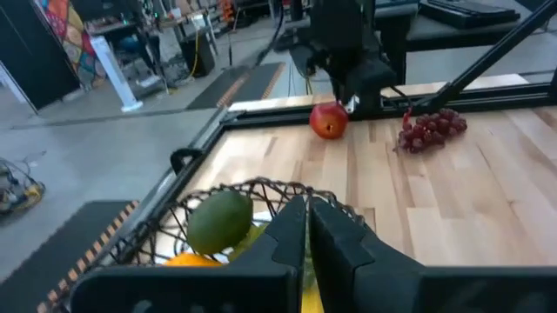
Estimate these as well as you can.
Suppose the red apple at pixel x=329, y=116 is moved to where the green avocado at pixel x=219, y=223 now sits. Which way does it go in the image, left or right?
left
Making a collage where they overlap and the real depth order is kept, which of the green avocado or the red apple goes behind?
the red apple
If they were exactly equal in size, which would fill less of the frame: the green avocado or the red apple?
the red apple
A speaker who always confuses left and right asks for 'the left one' of the green avocado and the red apple in this picture. Which do they actually want, the red apple or the green avocado?
the red apple
